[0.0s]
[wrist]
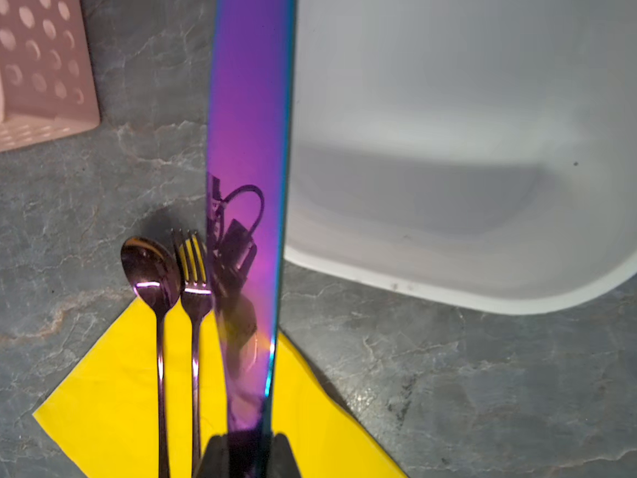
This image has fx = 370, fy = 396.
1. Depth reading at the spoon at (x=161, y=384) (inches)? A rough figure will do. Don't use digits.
Nine inches
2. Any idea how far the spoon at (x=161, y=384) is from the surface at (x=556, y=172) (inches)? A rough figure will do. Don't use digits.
Ten inches
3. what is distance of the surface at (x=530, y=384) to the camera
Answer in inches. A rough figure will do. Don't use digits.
Nine inches
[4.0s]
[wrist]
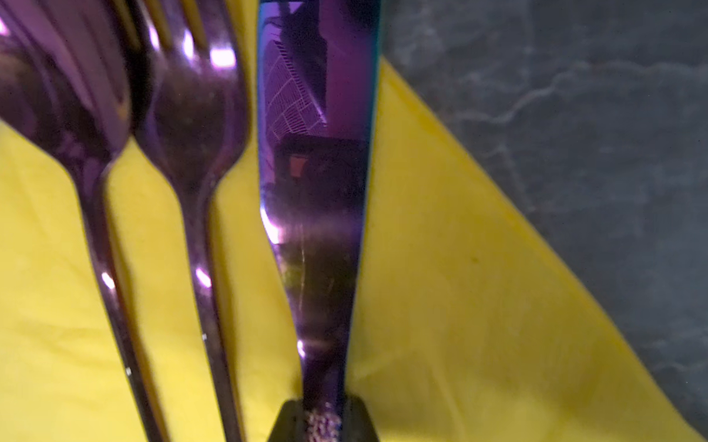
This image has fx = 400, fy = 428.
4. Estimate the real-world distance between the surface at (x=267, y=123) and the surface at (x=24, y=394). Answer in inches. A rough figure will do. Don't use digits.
Five inches
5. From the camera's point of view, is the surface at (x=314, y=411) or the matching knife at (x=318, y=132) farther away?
The surface at (x=314, y=411)
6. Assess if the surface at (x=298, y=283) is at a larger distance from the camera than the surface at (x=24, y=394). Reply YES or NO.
NO
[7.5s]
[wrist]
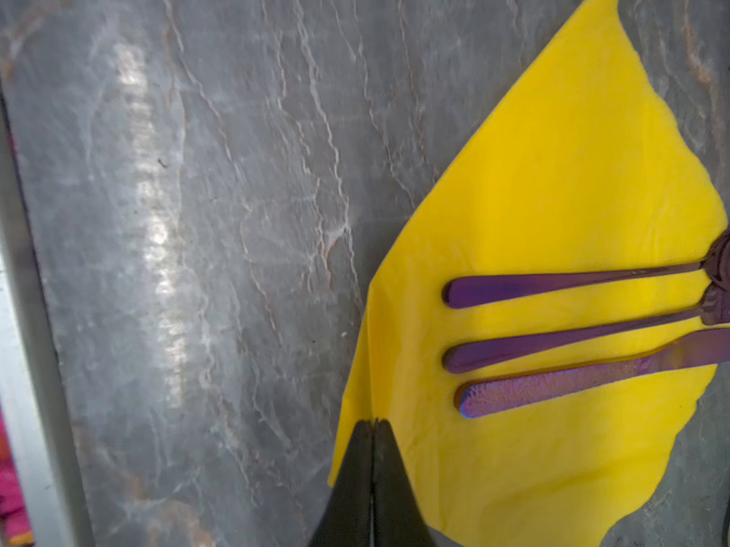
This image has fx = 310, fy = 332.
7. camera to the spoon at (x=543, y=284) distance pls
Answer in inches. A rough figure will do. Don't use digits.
Five inches
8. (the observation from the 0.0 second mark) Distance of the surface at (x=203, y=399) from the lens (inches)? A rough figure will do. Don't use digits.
Ten inches
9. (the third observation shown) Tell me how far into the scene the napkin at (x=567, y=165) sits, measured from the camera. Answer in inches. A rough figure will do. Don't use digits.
Five inches
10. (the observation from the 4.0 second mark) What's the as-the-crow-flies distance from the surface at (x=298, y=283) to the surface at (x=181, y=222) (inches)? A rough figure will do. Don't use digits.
One inch
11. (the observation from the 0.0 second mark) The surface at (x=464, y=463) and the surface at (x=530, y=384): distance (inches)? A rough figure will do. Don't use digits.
Two inches
